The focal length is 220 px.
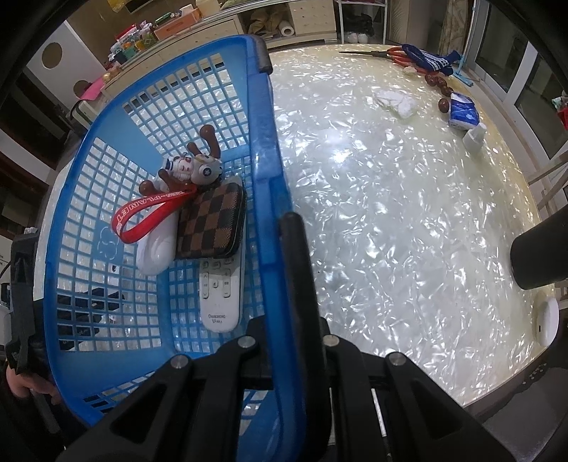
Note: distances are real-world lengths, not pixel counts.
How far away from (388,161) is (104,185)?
291 millimetres

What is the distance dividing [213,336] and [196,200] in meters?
0.13

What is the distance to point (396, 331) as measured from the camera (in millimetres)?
160

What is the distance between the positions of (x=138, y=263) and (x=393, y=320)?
236 millimetres

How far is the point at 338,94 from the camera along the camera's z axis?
0.25 meters

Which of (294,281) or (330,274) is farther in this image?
(330,274)

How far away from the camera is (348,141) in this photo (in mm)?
222

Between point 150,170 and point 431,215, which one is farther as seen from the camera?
point 150,170

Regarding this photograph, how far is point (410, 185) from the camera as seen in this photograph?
193mm

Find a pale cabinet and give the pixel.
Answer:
(220, 21)

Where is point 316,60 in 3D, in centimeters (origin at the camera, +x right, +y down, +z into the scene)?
(5.5, -32.6, 28.7)

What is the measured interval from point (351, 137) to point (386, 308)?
0.19 meters

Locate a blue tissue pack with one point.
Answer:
[463,113]

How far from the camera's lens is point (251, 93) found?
3.16 inches

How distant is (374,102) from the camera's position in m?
0.23

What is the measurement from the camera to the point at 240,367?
0.213 ft

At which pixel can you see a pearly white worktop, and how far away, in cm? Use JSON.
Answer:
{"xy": [390, 220], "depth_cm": 18.8}

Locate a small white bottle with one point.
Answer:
(475, 137)

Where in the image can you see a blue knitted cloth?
(429, 60)

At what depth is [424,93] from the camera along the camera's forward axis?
22.6cm

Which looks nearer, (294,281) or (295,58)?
(294,281)

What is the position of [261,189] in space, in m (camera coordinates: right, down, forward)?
(-0.007, -0.016, 0.062)
